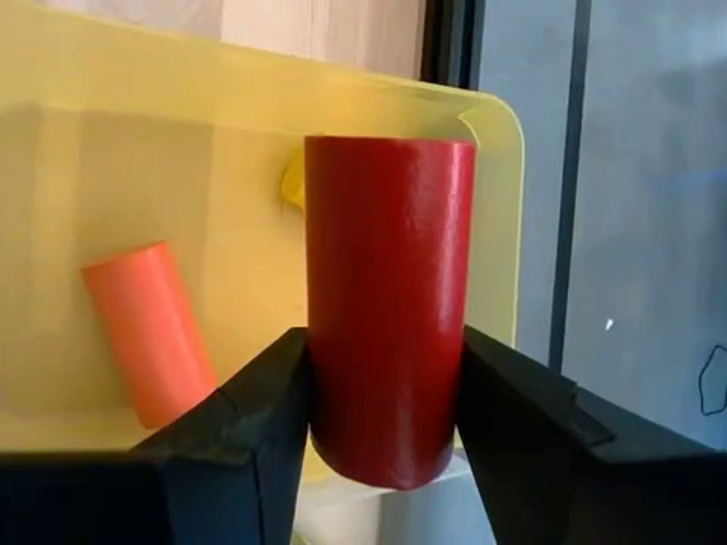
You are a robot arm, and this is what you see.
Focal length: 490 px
The off-center distance of the orange cylinder block seen at x=153, y=341 from the gripper centerline is 0.067 m left.
Along where the gripper points, the separation between its tips and the orange cylinder block seen at x=153, y=341 is 0.046 m.
In the eye-in-hand camera, the up/down gap between the gripper's aim and the red cylinder-shaped block seen at x=390, y=288 is 0.025 m up.
